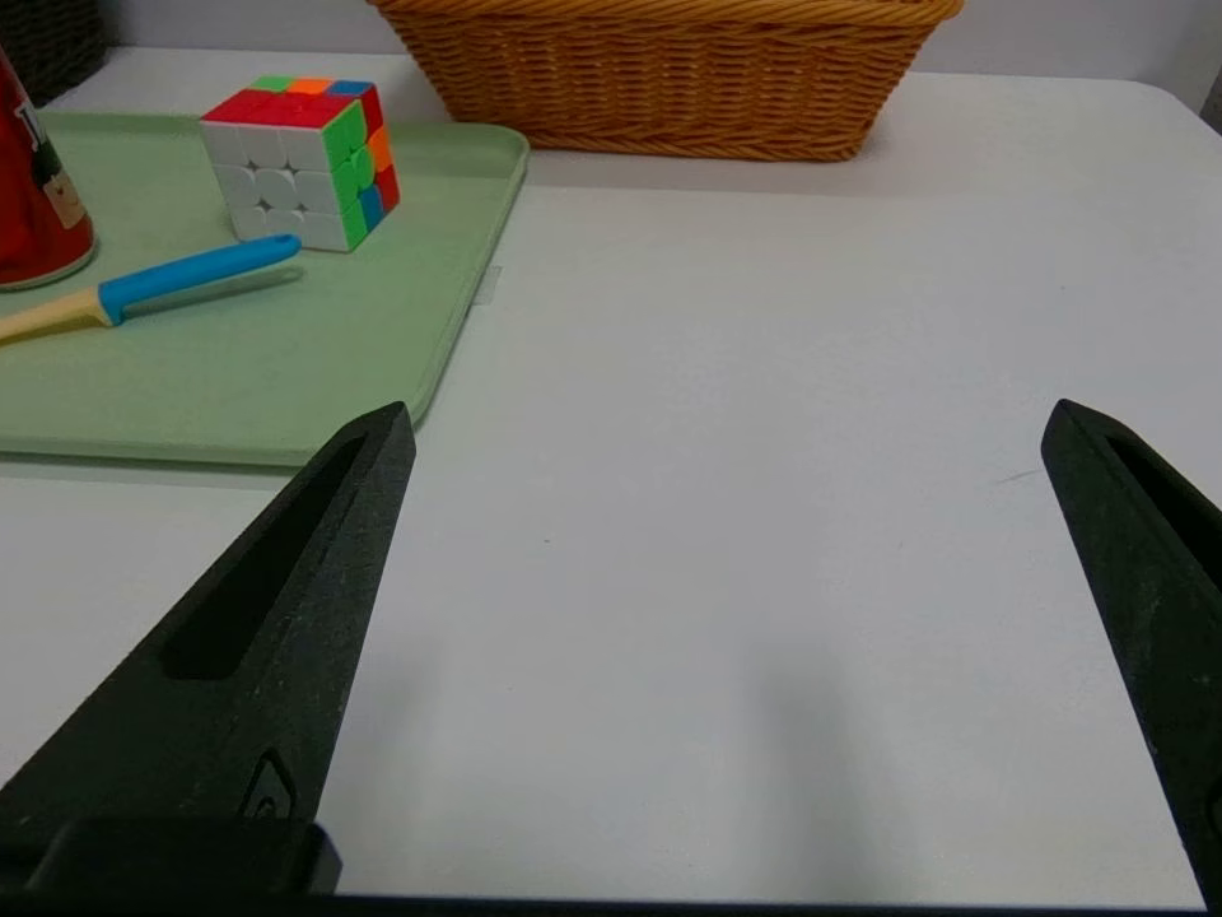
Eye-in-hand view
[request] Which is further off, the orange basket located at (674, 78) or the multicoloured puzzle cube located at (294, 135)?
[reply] orange basket
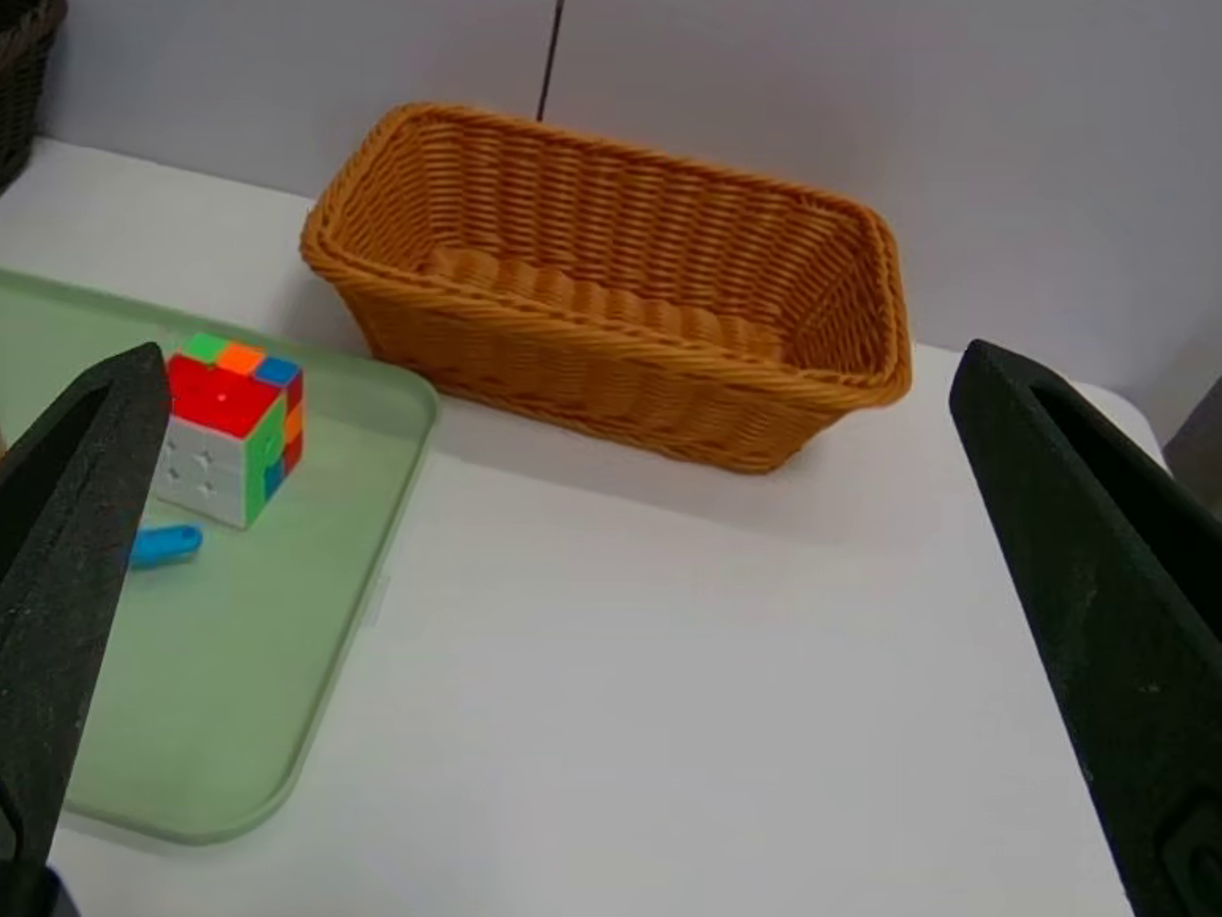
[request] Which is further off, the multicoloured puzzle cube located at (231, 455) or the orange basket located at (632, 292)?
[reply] orange basket
